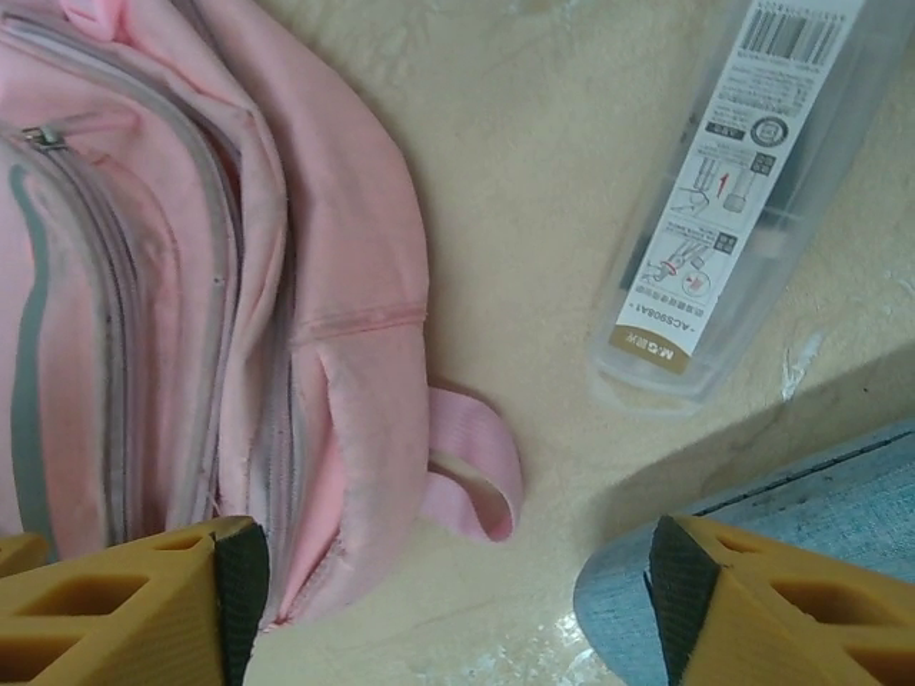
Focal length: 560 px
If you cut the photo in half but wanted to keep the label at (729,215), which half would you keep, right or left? Right.
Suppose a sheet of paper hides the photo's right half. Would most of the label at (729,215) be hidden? Yes.
